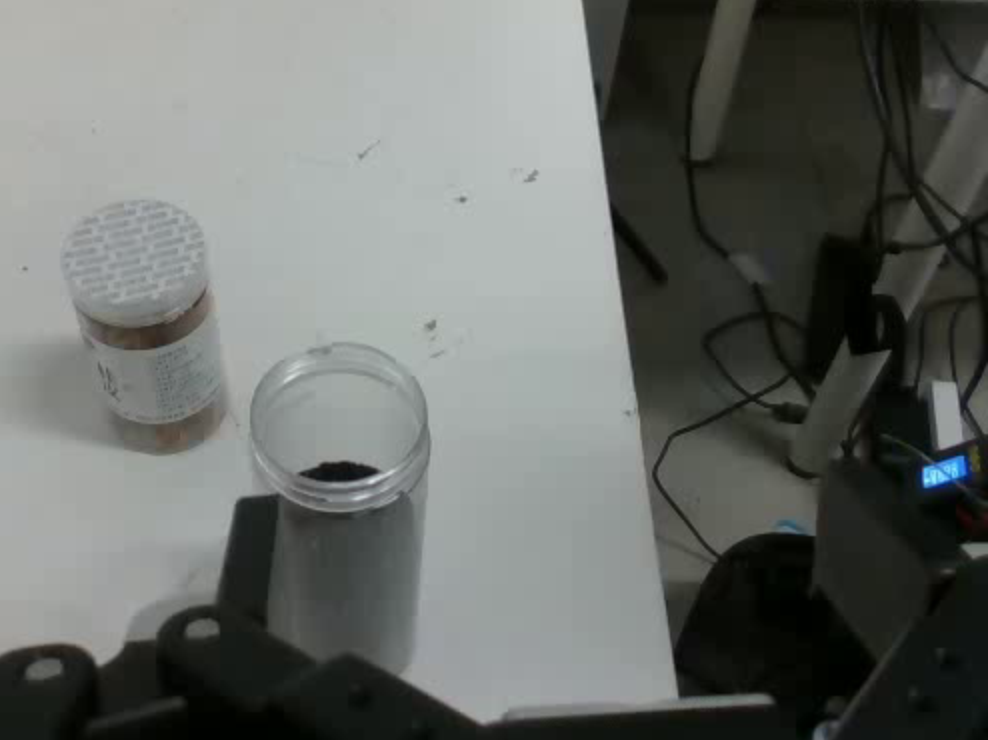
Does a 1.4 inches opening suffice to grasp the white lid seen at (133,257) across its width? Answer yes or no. no
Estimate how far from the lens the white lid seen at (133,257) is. The range from the camera to the white lid seen at (133,257) is 53.0 centimeters.
